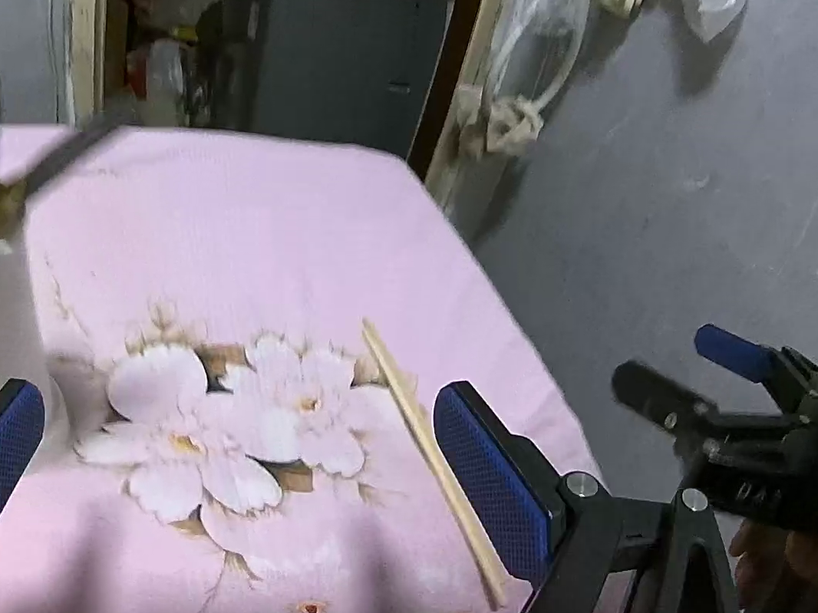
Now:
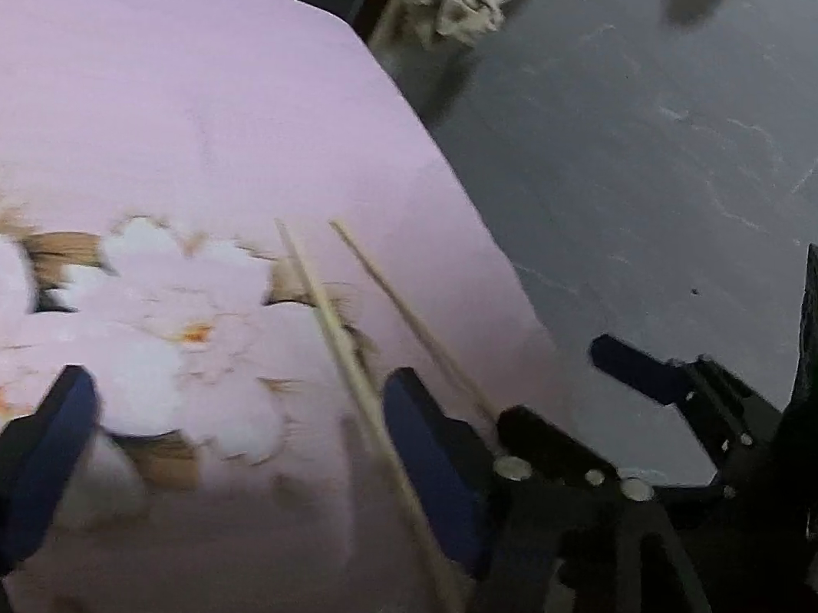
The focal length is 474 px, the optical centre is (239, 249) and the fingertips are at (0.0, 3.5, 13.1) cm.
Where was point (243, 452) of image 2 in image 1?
[340, 471]
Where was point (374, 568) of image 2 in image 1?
[429, 541]
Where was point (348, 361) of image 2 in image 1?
[411, 418]
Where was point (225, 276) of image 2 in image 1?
[325, 370]
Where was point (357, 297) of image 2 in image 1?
[415, 378]
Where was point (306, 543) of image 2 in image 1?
[380, 525]
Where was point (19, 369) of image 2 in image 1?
[199, 425]
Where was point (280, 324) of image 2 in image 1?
[362, 398]
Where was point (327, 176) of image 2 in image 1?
[393, 298]
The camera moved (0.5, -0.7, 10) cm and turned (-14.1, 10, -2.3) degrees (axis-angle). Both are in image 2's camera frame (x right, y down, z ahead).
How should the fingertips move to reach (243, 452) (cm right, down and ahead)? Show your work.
In image 1: (340, 471)
Lens distortion: too large to triangulate
Depth by eye ≈ 13.4 cm
Right of the camera ≈ 0.1 cm
Down from the camera ≈ 6.1 cm
Offset = (right, down, depth) − fingertips = (0.1, 6.1, 13.4) − (0.0, 3.5, 13.1) = (0.1, 2.6, 0.3) cm
Is that point where the fingertips would close? no
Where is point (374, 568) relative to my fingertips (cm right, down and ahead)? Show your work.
In image 1: (429, 541)
Lens distortion: too large to triangulate
Depth by eye ≈ 11.8 cm
Right of the camera ≈ 4.2 cm
Down from the camera ≈ 9.9 cm
Offset = (right, down, depth) − fingertips = (4.2, 9.9, 11.8) − (0.0, 3.5, 13.1) = (4.2, 6.4, -1.3) cm
Is that point where the fingertips would close? no
